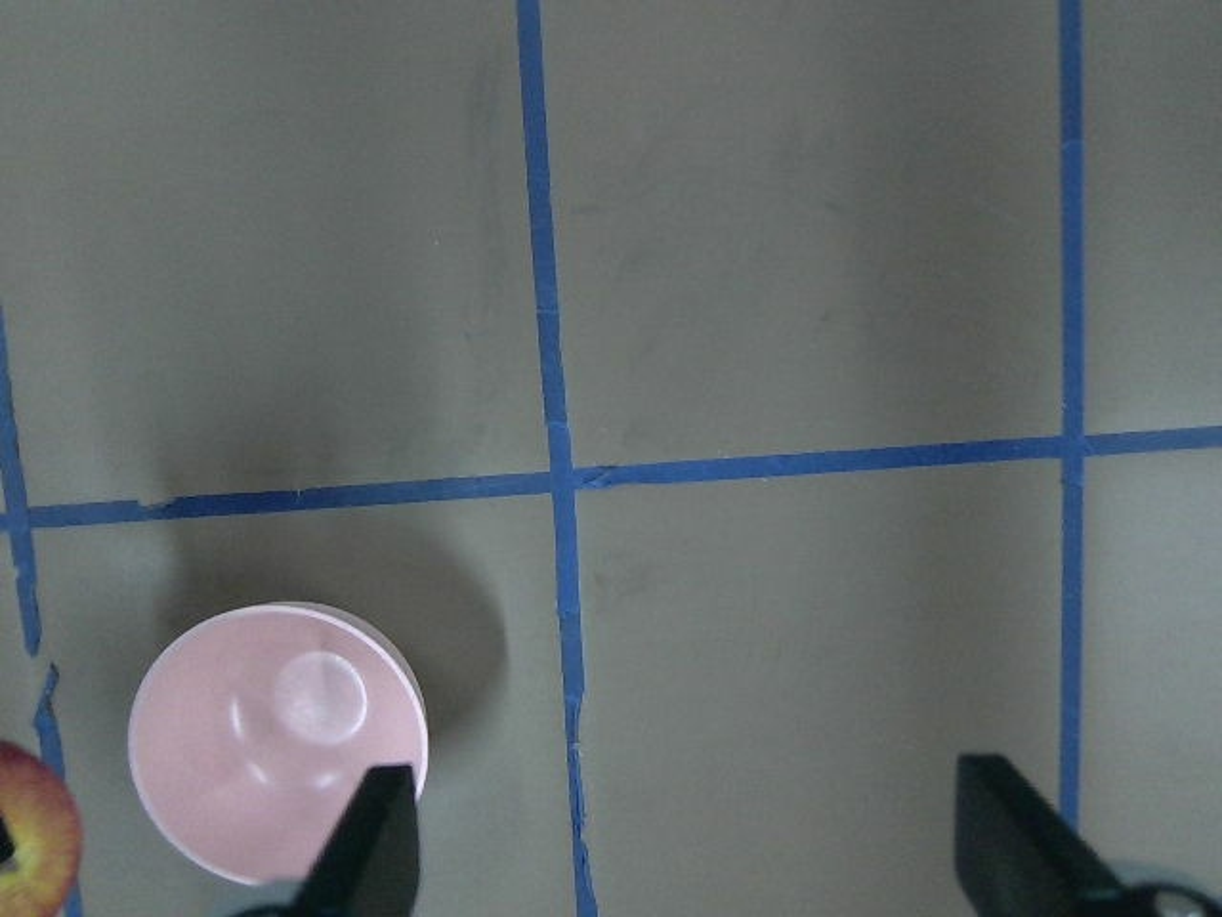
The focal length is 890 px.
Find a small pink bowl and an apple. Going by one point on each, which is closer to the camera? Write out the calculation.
Small pink bowl: at (264, 711), depth ≈ 41.1 cm
Apple: at (41, 820), depth ≈ 32.0 cm
Depths: 32.0 < 41.1
Closer to the camera: apple
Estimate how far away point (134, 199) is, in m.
0.380
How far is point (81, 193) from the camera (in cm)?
37.9
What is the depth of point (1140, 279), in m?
0.399
